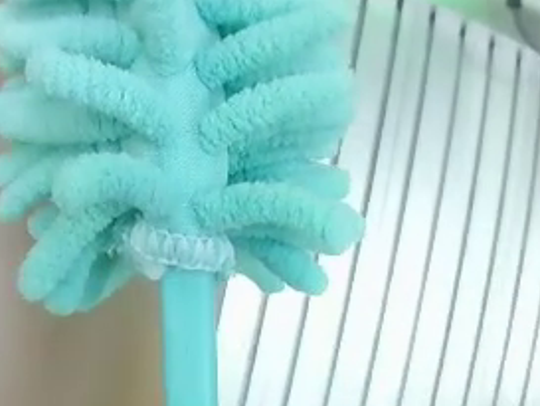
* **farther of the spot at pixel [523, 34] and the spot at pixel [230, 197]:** spot at pixel [523, 34]
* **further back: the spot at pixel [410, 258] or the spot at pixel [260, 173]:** spot at pixel [410, 258]
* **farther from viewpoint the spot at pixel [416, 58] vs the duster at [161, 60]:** spot at pixel [416, 58]
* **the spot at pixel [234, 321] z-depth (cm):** 46.1
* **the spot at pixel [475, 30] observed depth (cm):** 56.5
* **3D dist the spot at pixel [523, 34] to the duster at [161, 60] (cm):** 52.4
